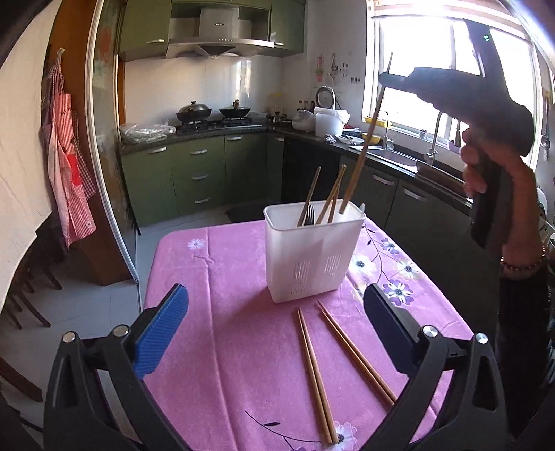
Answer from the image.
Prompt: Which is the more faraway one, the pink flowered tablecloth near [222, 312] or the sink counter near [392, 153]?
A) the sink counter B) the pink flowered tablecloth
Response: A

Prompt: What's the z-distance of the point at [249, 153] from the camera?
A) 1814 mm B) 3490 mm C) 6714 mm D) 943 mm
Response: A

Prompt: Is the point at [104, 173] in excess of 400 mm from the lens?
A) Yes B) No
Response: A

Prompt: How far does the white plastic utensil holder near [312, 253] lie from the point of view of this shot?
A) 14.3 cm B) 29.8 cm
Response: B

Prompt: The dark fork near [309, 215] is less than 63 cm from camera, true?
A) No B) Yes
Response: B

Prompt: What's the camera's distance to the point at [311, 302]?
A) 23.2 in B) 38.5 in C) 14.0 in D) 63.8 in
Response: C

